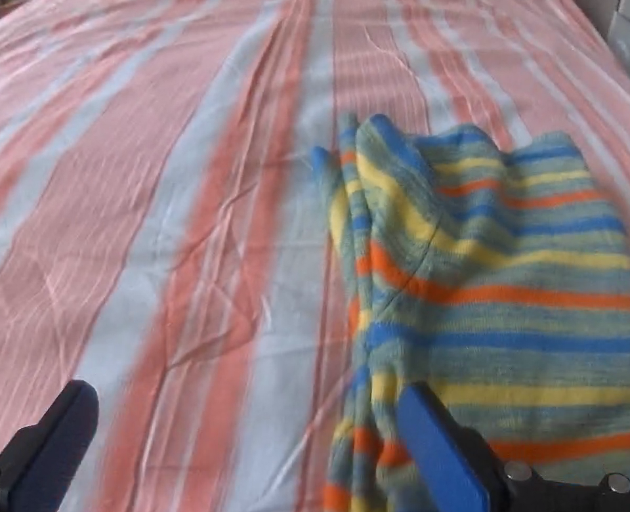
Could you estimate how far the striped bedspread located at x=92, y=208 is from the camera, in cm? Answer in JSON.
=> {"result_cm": 21}
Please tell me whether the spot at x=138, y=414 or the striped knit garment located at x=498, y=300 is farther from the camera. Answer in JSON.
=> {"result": "striped knit garment located at x=498, y=300"}
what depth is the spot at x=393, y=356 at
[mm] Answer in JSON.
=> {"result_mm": 156}
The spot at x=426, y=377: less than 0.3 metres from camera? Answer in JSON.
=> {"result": true}
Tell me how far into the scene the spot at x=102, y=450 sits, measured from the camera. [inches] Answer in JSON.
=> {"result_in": 5}
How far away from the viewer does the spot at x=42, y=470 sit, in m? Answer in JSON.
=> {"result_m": 0.06}
